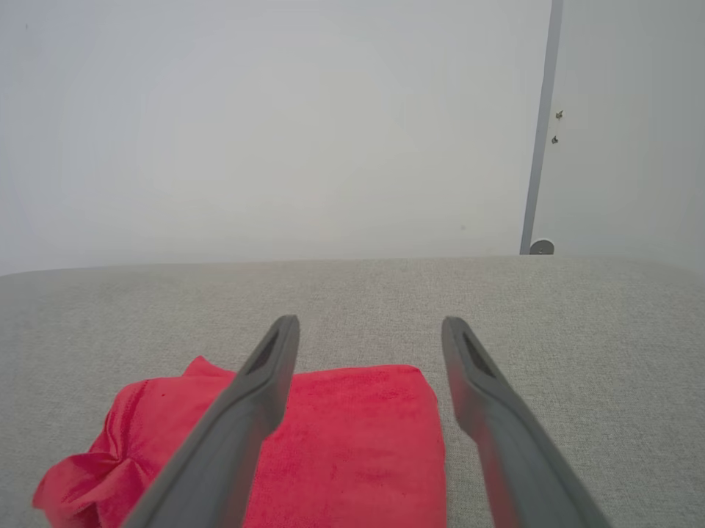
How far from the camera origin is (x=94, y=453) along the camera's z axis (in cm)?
20.7

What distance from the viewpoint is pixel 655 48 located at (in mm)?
465

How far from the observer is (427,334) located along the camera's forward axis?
31.7 cm

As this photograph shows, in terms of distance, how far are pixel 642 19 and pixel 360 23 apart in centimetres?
37.7

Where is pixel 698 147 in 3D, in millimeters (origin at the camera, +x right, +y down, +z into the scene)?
(531, -179, 520)

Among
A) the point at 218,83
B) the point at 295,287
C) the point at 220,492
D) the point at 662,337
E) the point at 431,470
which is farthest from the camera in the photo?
the point at 218,83

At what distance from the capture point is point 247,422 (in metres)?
0.077

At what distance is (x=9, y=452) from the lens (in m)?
0.264

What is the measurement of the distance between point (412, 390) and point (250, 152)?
52.8 cm

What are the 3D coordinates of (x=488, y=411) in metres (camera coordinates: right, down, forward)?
(0.028, 0.030, 0.074)

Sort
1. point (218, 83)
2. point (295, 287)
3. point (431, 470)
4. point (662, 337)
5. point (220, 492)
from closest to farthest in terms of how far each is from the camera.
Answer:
point (220, 492), point (431, 470), point (662, 337), point (295, 287), point (218, 83)

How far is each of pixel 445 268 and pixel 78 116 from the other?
0.678m

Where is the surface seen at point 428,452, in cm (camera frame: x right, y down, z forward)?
(4.1, 10.4, 19.7)

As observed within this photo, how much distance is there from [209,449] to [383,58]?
564 millimetres

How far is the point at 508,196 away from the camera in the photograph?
1.960 ft

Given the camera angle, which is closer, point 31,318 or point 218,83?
point 31,318

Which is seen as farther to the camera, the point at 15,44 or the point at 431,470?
the point at 15,44

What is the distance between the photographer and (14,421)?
288 millimetres

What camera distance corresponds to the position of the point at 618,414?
0.234 metres

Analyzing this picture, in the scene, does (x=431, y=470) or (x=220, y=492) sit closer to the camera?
(x=220, y=492)

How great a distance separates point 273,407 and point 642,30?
652 millimetres

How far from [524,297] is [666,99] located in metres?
0.417

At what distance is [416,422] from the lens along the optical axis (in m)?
0.210
